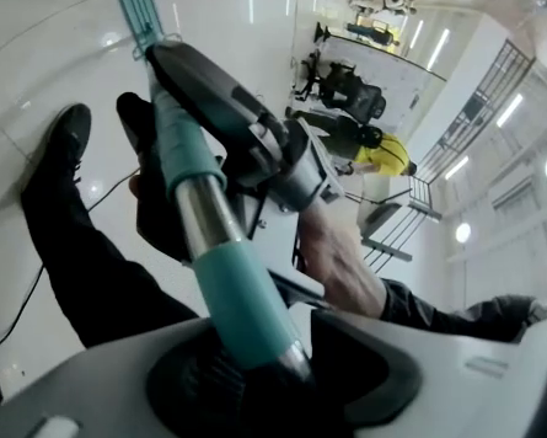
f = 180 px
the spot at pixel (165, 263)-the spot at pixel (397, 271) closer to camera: spot at pixel (165, 263)
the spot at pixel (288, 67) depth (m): 1.54
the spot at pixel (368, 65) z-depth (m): 2.17
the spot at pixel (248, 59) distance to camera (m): 0.99
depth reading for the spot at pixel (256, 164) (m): 0.12
